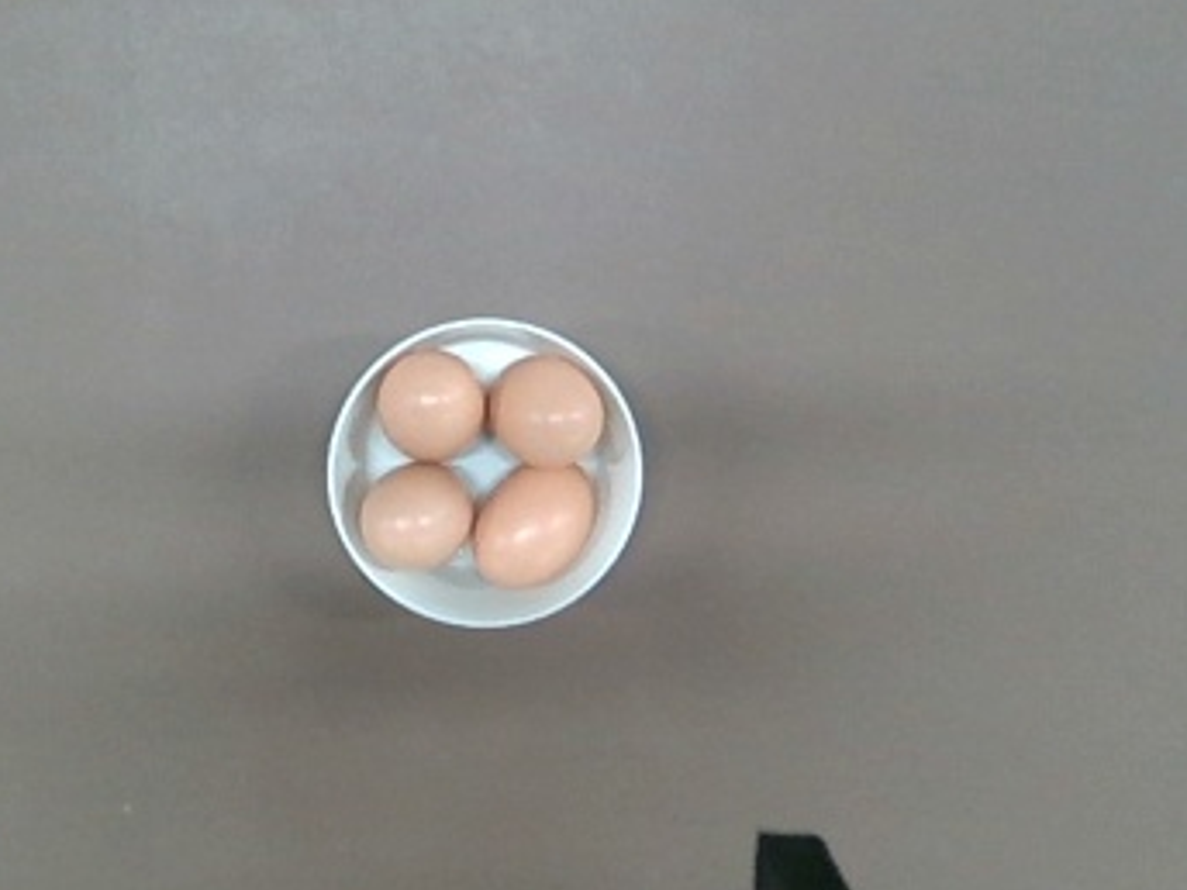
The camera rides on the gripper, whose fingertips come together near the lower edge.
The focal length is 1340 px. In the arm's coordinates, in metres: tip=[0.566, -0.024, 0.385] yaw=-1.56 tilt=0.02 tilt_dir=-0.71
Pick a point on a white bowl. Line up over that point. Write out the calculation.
White bowl: pixel (457, 595)
Spot straight below the gripper: (412, 441)
Gap right in the picture ≈ 0.015 m
Gap up in the picture ≈ -0.063 m
Picture right, in the arm's axes = (cos(yaw), sin(yaw)) = (cos(-1.56), sin(-1.56)) = (0.011, -1.000)
Picture up, in the arm's axes = (-sin(yaw), cos(yaw)) = (1.000, 0.011)
Move = gap right * picture right + gap up * picture up = 0.015 * (0.011, -1.000) + (-0.063) * (1.000, 0.011) = (-0.063, -0.016) m
New position = tip + move = (0.566, -0.024) + (-0.063, -0.016) = (0.503, -0.040) m
Distance to move = sqrt((-0.063)^2 + (-0.016)^2) = 0.065 m
Lined up already (within 0.02 m)? 0.065 >= 0.02, so no
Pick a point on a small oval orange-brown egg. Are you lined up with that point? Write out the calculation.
Small oval orange-brown egg: pixel (533, 526)
Spot straight below the gripper: (412, 441)
Gap right in the picture ≈ 0.045 m
Gap up in the picture ≈ -0.033 m
Picture right, in the arm's axes = (cos(yaw), sin(yaw)) = (cos(-1.56), sin(-1.56)) = (0.011, -1.000)
Picture up, in the arm's axes = (-sin(yaw), cos(yaw)) = (1.000, 0.011)
Move = gap right * picture right + gap up * picture up = 0.045 * (0.011, -1.000) + (-0.033) * (1.000, 0.011) = (-0.033, -0.045) m
New position = tip + move = (0.566, -0.024) + (-0.033, -0.045) = (0.533, -0.069) m
Distance to move = sqrt((-0.033)^2 + (-0.045)^2) = 0.056 m
Lined up (within 0.02 m)? 0.056 >= 0.02, so no
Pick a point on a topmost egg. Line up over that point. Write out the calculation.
Topmost egg: pixel (433, 394)
Spot straight below the gripper: (412, 441)
Gap right in the picture ≈ 0.008 m
Gap up in the picture ≈ 0.018 m
Picture right, in the arm's axes = (cos(yaw), sin(yaw)) = (cos(-1.56), sin(-1.56)) = (0.011, -1.000)
Picture up, in the arm's axes = (-sin(yaw), cos(yaw)) = (1.000, 0.011)
Move = gap right * picture right + gap up * picture up = 0.008 * (0.011, -1.000) + 0.018 * (1.000, 0.011) = (0.018, -0.008) m
New position = tip + move = (0.566, -0.024) + (0.018, -0.008) = (0.584, -0.032) m
Distance to move = sqrt(0.018^2 + (-0.008)^2) = 0.01970 m
Lined up already (within 0.02 m)? 0.01970 < 0.02, so yes
